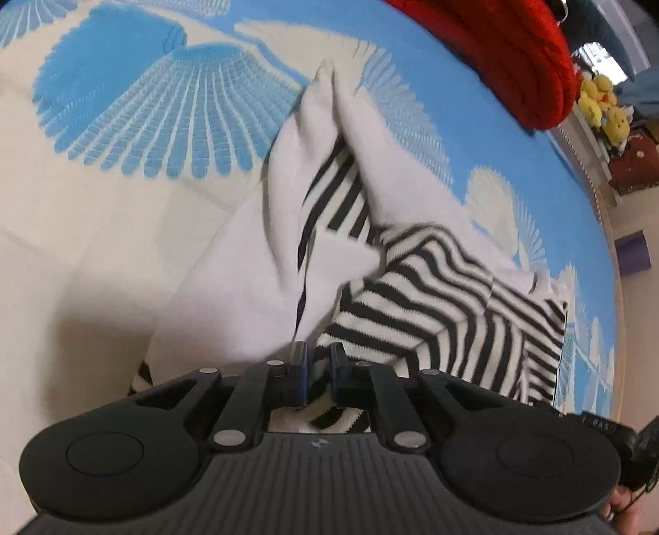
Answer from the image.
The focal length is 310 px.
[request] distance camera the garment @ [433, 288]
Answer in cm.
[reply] Its depth is about 18.4 centimeters.
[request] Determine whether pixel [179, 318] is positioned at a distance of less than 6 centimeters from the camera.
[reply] no
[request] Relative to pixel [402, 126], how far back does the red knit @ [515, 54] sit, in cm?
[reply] 10.4 centimeters more distance.
